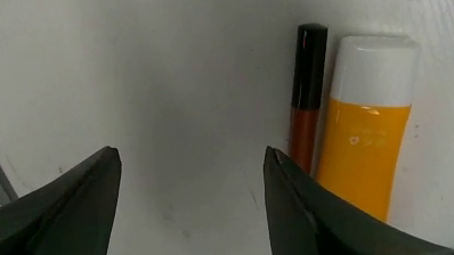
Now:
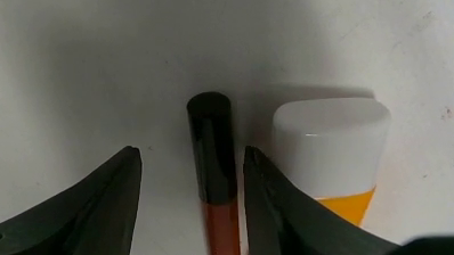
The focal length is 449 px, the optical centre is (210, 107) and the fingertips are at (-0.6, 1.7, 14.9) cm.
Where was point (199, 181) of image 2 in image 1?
[294, 89]
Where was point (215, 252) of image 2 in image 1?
[295, 152]
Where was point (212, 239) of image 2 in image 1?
[295, 143]
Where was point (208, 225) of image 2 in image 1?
[294, 131]
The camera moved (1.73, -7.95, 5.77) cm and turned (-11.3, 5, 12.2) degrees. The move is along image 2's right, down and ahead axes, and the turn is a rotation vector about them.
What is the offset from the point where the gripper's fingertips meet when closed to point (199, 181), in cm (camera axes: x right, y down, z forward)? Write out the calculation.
Same point in image 1: (294, 89)
Lens distortion: small
With the camera's turn undone = (294, 89) rotated by (11.3, -5, -12.2) degrees = (241, -14)
Parallax in y = -14 − 181 = -195 px
Pixels from centre = -14 − 107 = -121 px
Depth = (focal length × move down − pixels from centre × move ahead) / parallax = (449 × (-7.95) − (-121) × 5.77) / (-195) = (-3569.55 − (-698.17)) / (-195) = -2871.38 / (-195) = 14.7 cm
Right of the camera = (x − centre x) × depth / focal length = (199 − 210) × 14.7 / 449 = -0.4 cm
Down from the camera = (y − centre y) × depth / focal length = (181 − 107) × 14.7 / 449 = 2.4 cm
Offset = (right, down, depth) − fingertips = (-0.4, 2.4, 14.7) − (-0.6, 1.7, 14.9) = (0.2, 0.7, -0.2) cm
Between the fingers? yes
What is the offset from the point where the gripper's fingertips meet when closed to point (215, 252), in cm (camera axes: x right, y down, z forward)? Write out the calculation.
Same point in image 1: (295, 152)
Lens distortion: small
With the camera's turn undone = (295, 152) rotated by (11.3, -5, -12.2) degrees = (253, 49)
Parallax in y = 49 − 252 = -203 px
Pixels from centre = 49 − 107 = -58 px
Depth = (focal length × move down − pixels from centre × move ahead) / parallax = (449 × (-7.95) − (-58) × 5.77) / (-203) = (-3569.55 − (-334.66)) / (-203) = -3234.89 / (-203) = 15.9 cm
Right of the camera = (x − centre x) × depth / focal length = (215 − 210) × 15.9 / 449 = 0.2 cm
Down from the camera = (y − centre y) × depth / focal length = (252 − 107) × 15.9 / 449 = 5.1 cm
Offset = (right, down, depth) − fingertips = (0.2, 5.1, 15.9) − (-0.6, 1.7, 14.9) = (0.8, 3.4, 1.0) cm
Between the fingers? no
